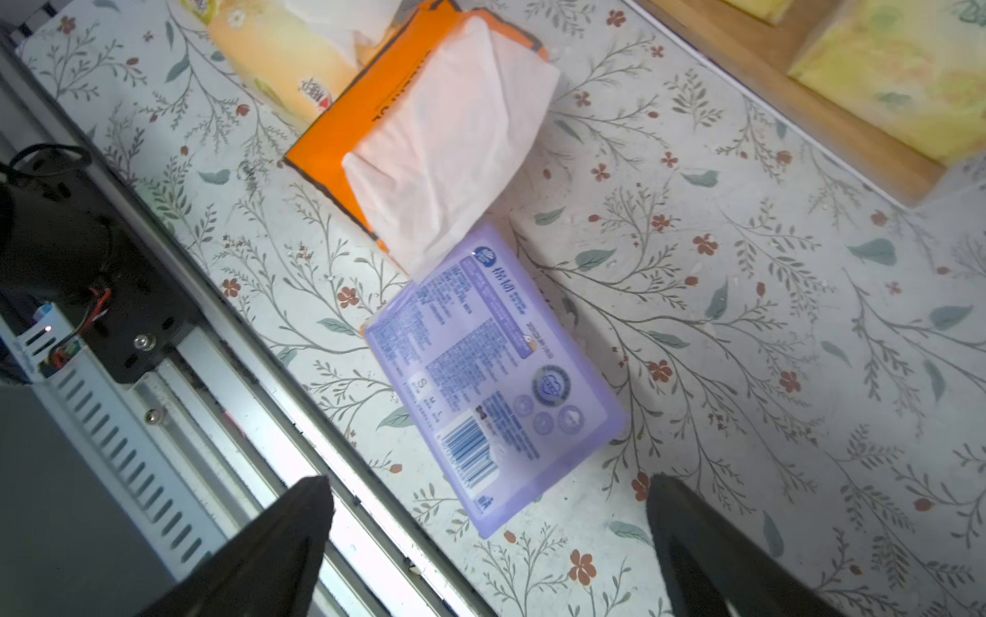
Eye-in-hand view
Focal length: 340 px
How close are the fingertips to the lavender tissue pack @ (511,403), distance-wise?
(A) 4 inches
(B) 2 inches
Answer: (A)
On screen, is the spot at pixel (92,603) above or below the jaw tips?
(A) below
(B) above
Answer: (A)
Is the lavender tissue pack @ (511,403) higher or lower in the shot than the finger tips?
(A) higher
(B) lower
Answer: (A)
